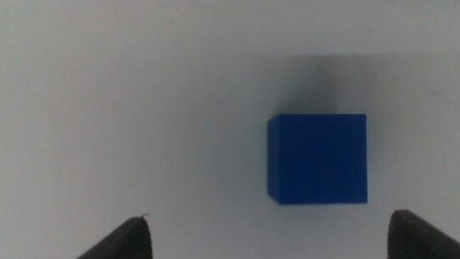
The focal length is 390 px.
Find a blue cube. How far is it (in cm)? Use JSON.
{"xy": [316, 141], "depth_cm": 21.5}
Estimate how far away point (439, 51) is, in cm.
27.6
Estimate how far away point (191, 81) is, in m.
0.26
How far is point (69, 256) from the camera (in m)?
0.24
